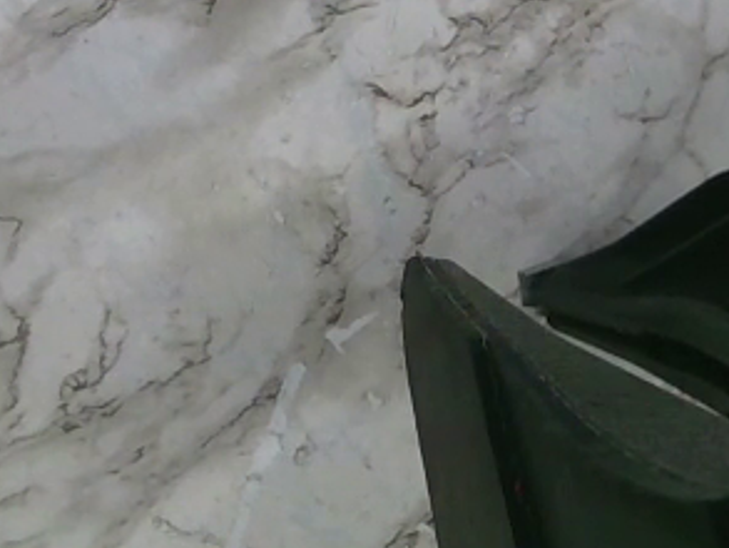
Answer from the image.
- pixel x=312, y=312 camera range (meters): 0.307
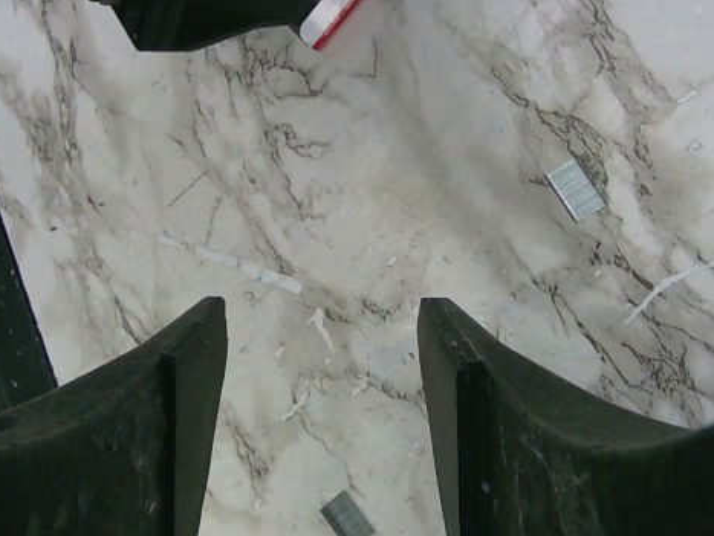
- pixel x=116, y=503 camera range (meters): 0.076
